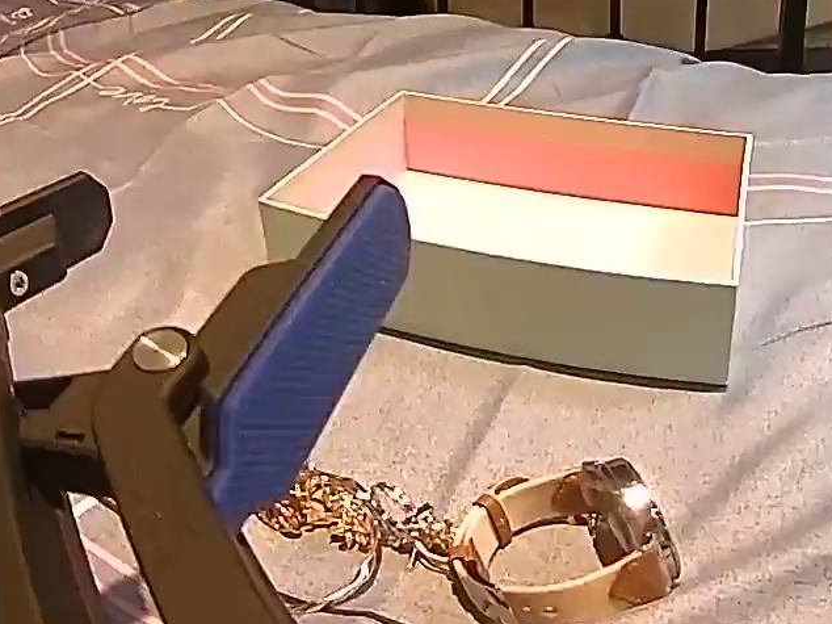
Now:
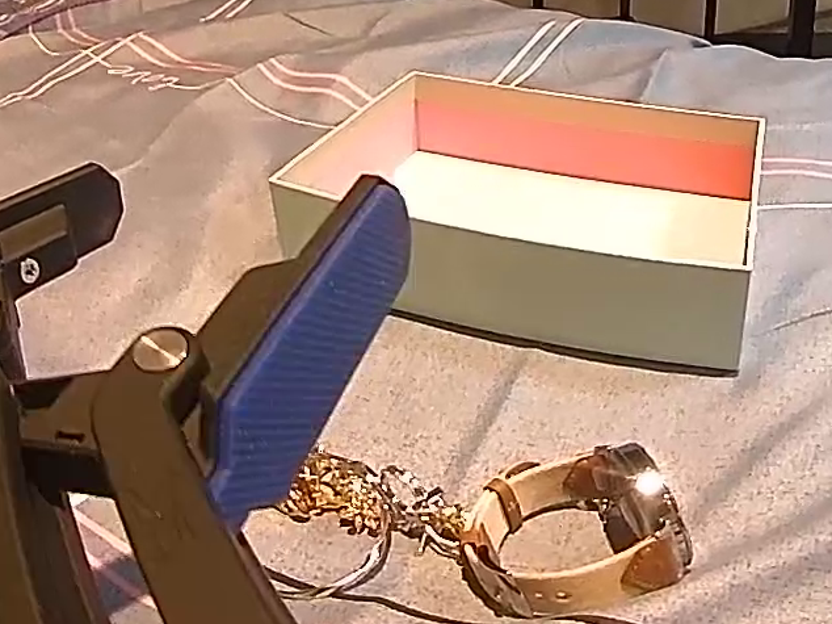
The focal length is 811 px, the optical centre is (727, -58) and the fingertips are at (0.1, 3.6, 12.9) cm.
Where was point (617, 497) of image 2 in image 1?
[605, 512]
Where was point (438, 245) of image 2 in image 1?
[428, 262]
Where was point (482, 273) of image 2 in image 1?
[471, 292]
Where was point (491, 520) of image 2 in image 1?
[480, 536]
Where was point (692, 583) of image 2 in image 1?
[679, 597]
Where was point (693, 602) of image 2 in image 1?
[681, 616]
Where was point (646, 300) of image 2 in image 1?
[634, 316]
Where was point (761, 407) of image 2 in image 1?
[748, 422]
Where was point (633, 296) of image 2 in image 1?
[621, 312]
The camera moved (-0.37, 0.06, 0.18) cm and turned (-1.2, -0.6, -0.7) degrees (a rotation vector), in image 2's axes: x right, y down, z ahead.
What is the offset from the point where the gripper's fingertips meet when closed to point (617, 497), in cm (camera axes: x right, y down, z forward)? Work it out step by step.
Match in image 1: (605, 512)
Lens distortion: too large to triangulate
Estimated depth: about 18.9 cm
Right of the camera: about -3.1 cm
Down from the camera: about 15.7 cm
From the fingertips = (right, down, depth) - fingertips = (-3.1, 15.7, 18.9) - (0.1, 3.6, 12.9) = (-3.2, 12.1, 6.0) cm
Would the fingertips close on that exact spot? no
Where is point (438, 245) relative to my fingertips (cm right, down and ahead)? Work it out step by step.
Match in image 1: (428, 262)
Lens distortion: too large to triangulate
Estimated depth: about 27.6 cm
Right of the camera: about -10.9 cm
Down from the camera: about 11.3 cm
From the fingertips = (right, down, depth) - fingertips = (-10.9, 11.3, 27.6) - (0.1, 3.6, 12.9) = (-11.0, 7.7, 14.7) cm
Would the fingertips close on that exact spot? no
